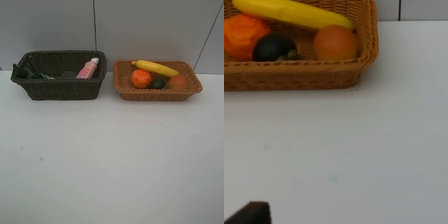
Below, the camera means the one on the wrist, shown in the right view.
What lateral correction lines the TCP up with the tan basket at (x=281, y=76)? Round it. Left: 6 inches.
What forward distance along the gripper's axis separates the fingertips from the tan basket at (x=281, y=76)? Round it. Around 15 inches.
